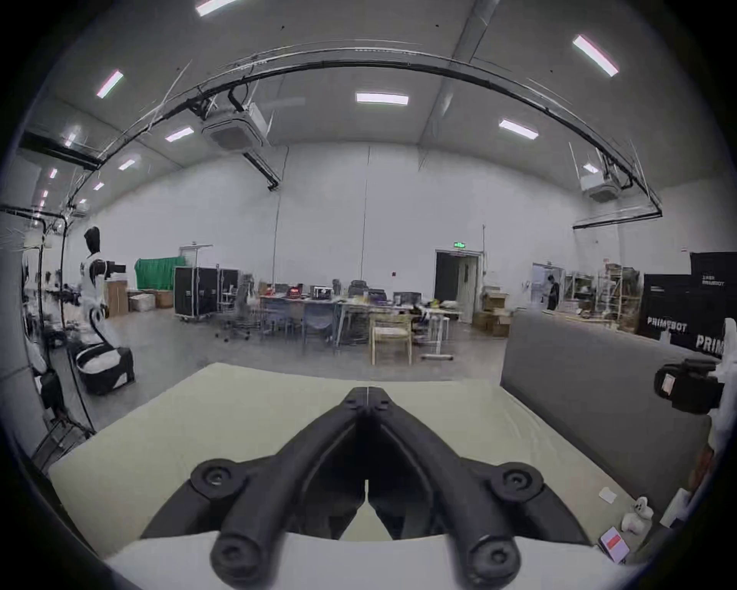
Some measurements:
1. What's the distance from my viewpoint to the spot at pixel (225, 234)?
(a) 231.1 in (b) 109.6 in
(a) 231.1 in
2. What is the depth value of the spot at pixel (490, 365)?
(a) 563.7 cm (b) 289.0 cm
(b) 289.0 cm
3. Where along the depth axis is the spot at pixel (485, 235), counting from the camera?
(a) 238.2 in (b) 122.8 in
(a) 238.2 in
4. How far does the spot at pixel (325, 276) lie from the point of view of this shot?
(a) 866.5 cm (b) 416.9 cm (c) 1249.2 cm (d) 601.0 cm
(d) 601.0 cm
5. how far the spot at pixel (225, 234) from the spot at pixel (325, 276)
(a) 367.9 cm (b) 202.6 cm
(a) 367.9 cm
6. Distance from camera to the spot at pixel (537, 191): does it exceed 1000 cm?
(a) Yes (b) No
(b) No
